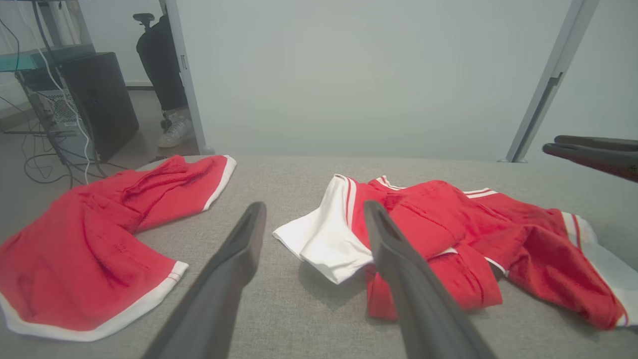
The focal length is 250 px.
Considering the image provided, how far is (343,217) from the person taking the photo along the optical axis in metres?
0.229

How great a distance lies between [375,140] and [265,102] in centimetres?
34.9

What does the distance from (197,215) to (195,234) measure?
0.113 ft

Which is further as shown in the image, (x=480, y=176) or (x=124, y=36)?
(x=124, y=36)

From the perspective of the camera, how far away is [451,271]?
18.8 centimetres

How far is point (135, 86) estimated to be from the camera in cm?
233.0

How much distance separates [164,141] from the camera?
1.419 metres

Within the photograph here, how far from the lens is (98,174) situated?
1107 millimetres

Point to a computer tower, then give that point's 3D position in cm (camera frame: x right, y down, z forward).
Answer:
(93, 94), at (-106.4, -40.6, 114.4)

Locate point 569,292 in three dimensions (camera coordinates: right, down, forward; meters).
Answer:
(0.205, 0.092, 0.188)

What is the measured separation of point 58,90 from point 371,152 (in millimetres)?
1306

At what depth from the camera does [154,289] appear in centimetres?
20.1

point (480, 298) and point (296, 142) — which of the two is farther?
point (296, 142)

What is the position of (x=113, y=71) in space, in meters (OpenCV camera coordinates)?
(-1.107, -0.585, 1.318)

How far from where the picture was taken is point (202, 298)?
6.1 centimetres

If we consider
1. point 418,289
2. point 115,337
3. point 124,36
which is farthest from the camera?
point 124,36

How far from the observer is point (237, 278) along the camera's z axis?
2.80 inches

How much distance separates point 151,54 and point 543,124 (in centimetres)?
173.5
